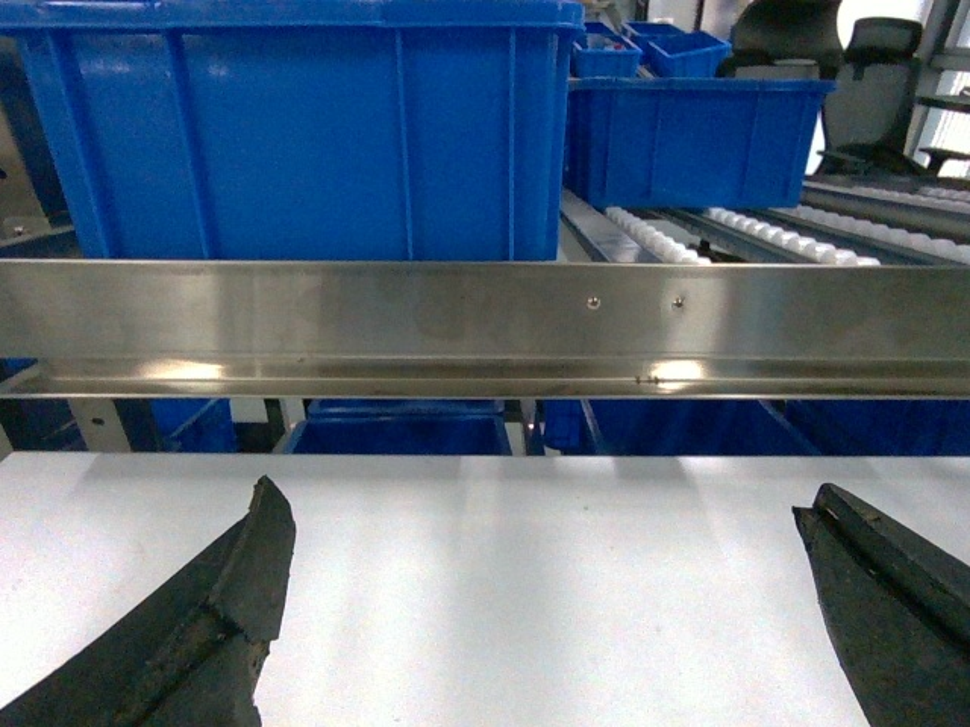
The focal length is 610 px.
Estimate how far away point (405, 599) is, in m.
0.40
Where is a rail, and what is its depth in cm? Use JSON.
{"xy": [485, 326], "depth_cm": 41.7}
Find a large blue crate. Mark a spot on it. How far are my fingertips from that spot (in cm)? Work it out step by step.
Where the fingertips would meet: pixel (553, 511), depth ≈ 10.0 cm
Large blue crate: pixel (305, 127), depth ≈ 37.4 cm
Ahead = object depth - fingertip depth = 37.4 - 10.0 = 27.4 cm
Right of the fingertips ≈ -12.9 cm
Down from the fingertips ≈ -17.5 cm
Straight-line distance = √(ahead² + right² + down²) = √(27.4² + (-12.9)² + (-17.5)²) = 35.0 cm
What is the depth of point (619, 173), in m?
0.88
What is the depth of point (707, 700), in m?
0.34
